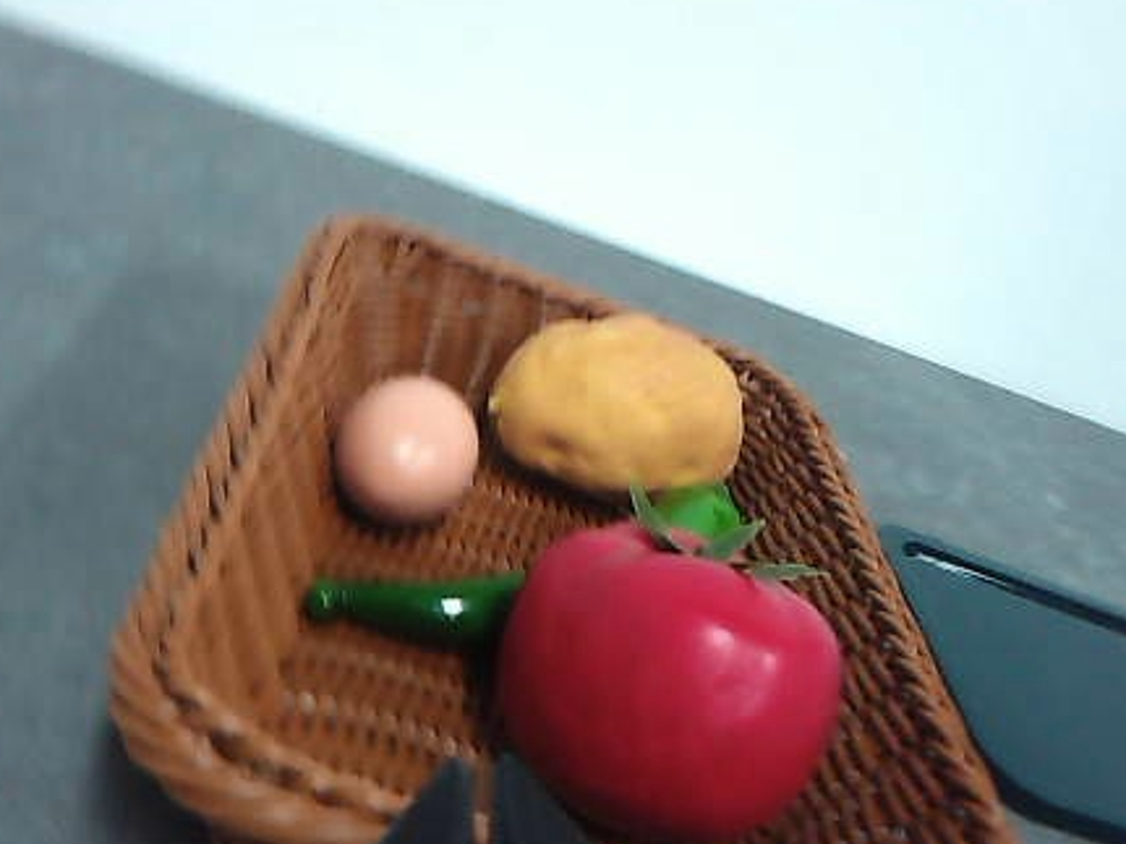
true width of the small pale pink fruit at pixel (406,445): 4.4 cm
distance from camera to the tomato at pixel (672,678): 24.9 cm
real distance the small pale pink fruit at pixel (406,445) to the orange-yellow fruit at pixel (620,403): 8.1 cm
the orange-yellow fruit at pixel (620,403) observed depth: 38.4 cm
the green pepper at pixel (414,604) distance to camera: 31.1 cm
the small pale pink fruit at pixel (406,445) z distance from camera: 34.1 cm
